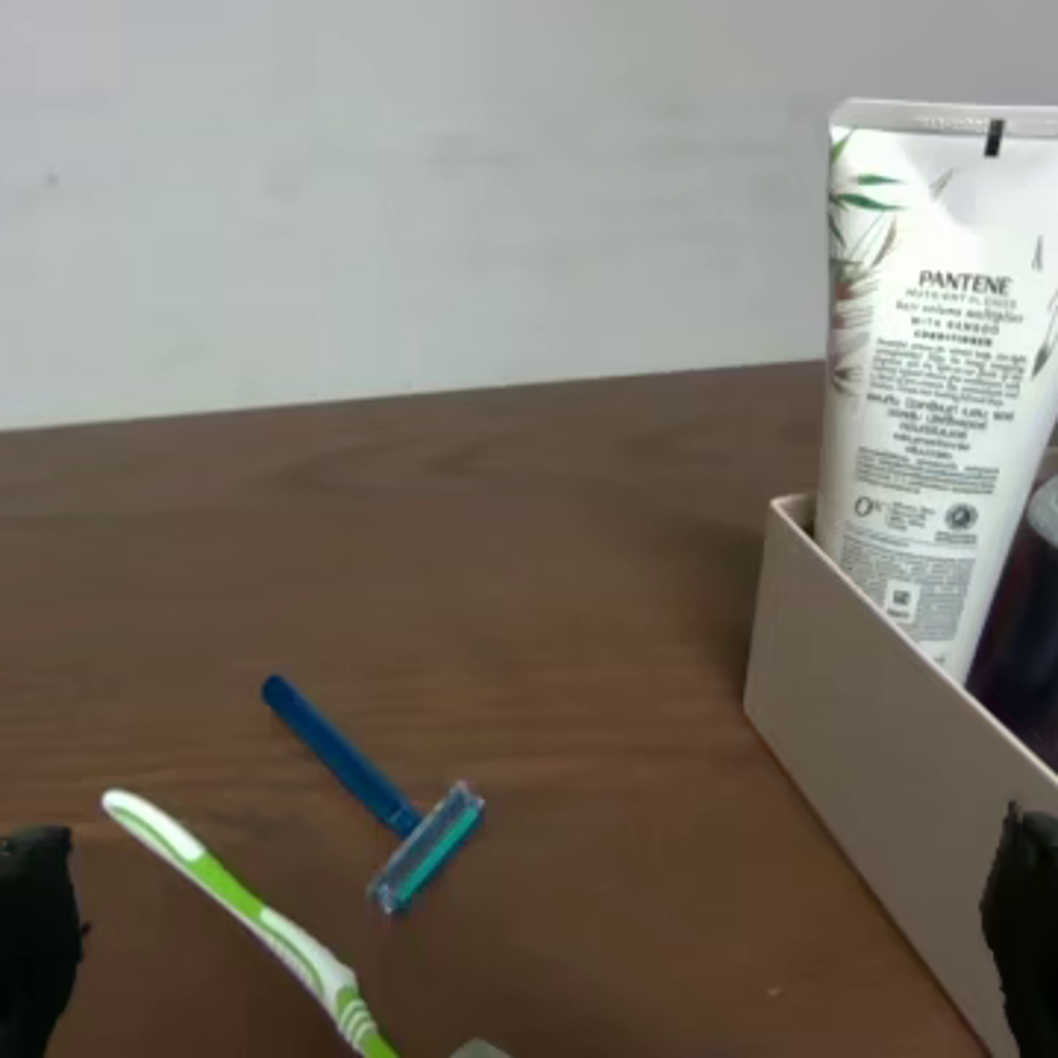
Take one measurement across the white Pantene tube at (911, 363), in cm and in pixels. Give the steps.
True span ≈ 12.7 cm
Edge pixels: (836, 560), (1011, 107)
Span in the image = sqrt((1011 - 836)^2 + (560 - 107)^2) = 486 px
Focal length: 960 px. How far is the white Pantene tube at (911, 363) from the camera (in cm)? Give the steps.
Depth = focal length * true span / span in the image = 960 * 12.7 / 486 = 25.1 cm
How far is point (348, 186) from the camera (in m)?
0.54
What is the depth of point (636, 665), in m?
0.38
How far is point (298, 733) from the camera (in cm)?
34.5
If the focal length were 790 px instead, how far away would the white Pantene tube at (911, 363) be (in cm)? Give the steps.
Depth = focal length * true span / span in the image = 790 * 12.7 / 486 = 20.6 cm
